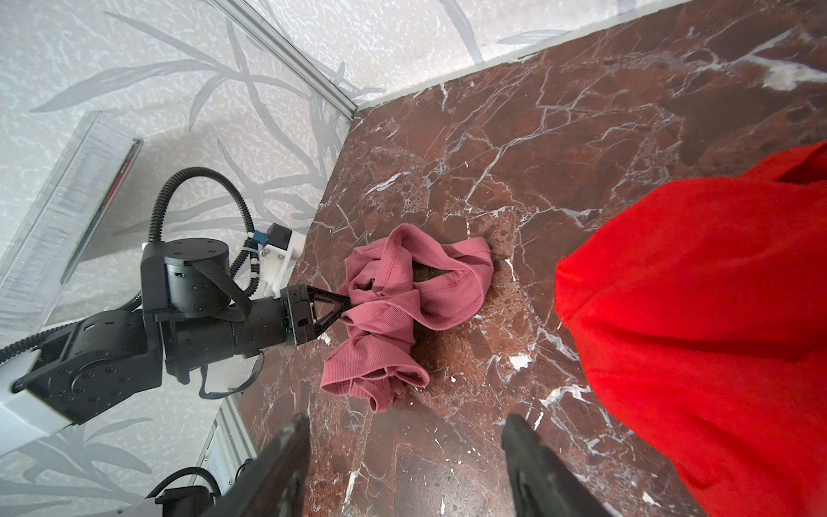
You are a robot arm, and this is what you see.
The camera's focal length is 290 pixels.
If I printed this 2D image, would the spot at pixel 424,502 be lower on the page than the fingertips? Yes.
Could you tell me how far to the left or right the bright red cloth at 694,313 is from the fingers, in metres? 0.165 m to the right.
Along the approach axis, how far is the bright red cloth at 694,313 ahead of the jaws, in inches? 2.7 in.
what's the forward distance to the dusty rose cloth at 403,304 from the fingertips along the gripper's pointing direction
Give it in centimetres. 21.8 cm.
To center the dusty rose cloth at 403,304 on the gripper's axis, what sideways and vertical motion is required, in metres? 0.004 m to the right / 0.108 m down.
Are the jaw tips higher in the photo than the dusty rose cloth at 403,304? No.
